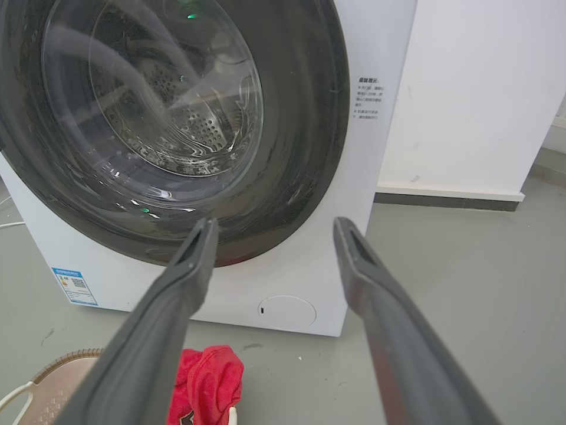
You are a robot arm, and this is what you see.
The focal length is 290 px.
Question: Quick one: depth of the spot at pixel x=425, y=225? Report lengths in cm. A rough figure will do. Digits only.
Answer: 99

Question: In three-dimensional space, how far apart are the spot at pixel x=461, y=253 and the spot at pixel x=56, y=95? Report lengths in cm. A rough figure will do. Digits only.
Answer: 100

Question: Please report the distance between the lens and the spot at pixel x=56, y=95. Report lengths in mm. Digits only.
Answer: 387

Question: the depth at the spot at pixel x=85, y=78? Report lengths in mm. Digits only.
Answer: 395

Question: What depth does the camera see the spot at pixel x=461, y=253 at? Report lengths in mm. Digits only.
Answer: 865

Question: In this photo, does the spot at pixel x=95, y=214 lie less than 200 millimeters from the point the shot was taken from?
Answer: nope

